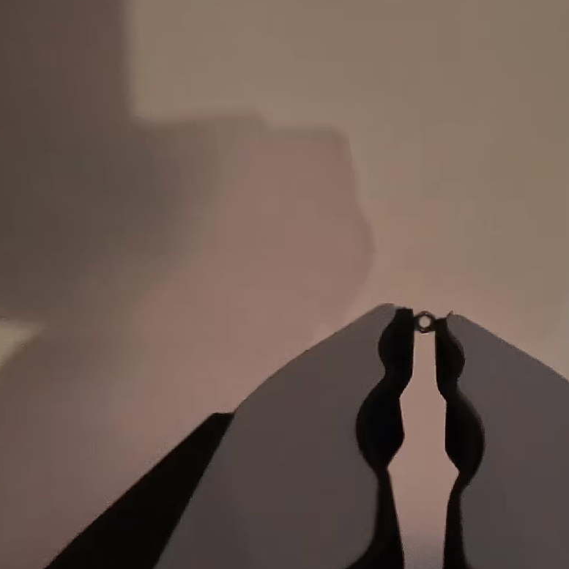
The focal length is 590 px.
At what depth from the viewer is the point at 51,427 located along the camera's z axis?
7.32 inches

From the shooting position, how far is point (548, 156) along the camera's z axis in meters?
0.23

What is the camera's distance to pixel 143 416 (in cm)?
19.6

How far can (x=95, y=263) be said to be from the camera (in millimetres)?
177

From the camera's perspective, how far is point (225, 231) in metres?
0.19

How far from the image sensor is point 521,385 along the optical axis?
0.306 ft

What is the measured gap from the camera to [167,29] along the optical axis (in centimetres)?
16.6

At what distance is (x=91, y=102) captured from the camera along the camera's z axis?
6.50 inches

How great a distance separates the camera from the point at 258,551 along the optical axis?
71mm
